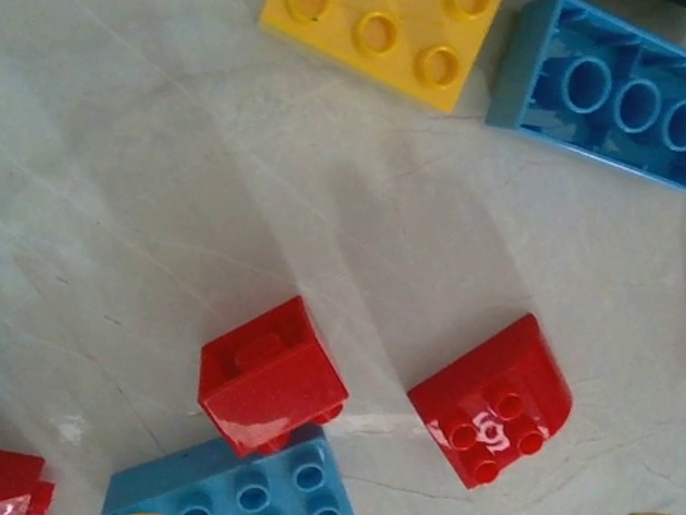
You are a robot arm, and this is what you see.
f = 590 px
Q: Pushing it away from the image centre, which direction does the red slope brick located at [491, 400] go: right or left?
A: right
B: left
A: A: right
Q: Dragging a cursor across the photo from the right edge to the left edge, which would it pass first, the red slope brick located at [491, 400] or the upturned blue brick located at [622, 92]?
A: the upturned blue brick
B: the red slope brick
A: A: the upturned blue brick
